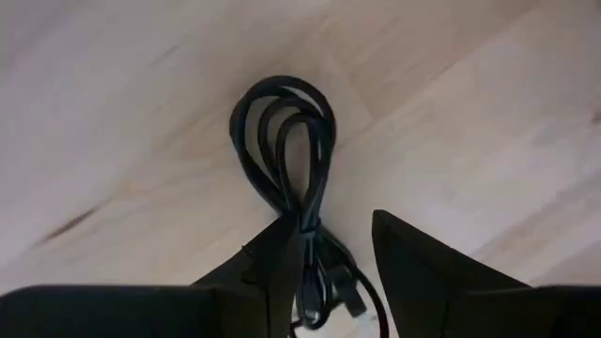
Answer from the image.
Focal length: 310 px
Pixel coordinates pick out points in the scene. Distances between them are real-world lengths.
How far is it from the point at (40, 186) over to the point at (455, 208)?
Approx. 181 mm.
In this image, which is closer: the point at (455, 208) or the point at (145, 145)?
The point at (145, 145).
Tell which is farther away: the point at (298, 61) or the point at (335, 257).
The point at (335, 257).
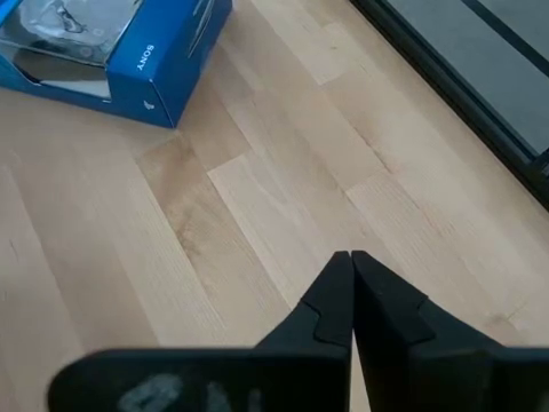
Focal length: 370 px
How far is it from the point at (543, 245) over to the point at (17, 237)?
Approx. 436 mm.
